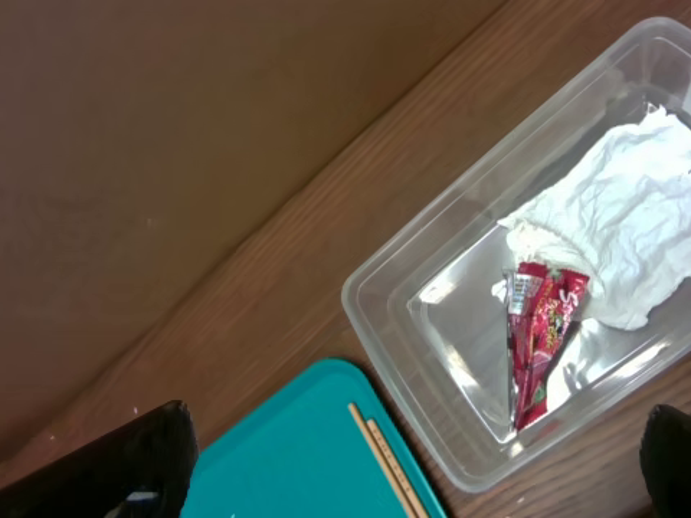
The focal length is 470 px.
Please give the three-axis offset from the jaws to the teal tray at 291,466. Give it in inches. Count right and up and forward as positive.
-5.2, -12.9, +10.8
Relative to the gripper, is the red wrapper at 546,294 on the left? True or false?
False.
